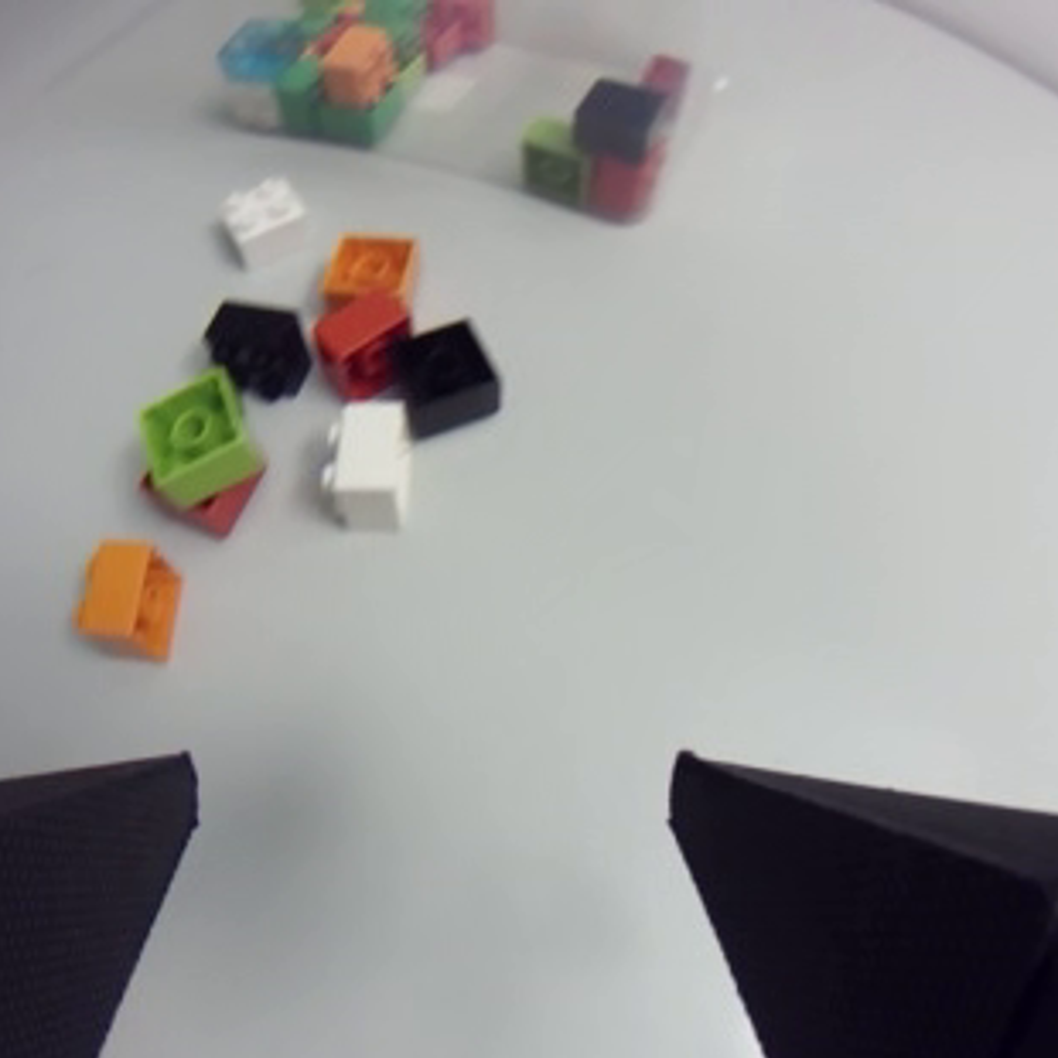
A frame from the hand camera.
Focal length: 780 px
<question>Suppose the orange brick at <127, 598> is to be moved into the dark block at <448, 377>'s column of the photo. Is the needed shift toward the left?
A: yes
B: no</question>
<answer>B</answer>
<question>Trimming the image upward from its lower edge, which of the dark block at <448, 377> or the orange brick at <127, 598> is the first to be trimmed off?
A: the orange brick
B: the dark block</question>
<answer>A</answer>
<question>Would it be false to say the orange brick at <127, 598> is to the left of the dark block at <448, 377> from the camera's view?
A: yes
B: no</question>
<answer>B</answer>
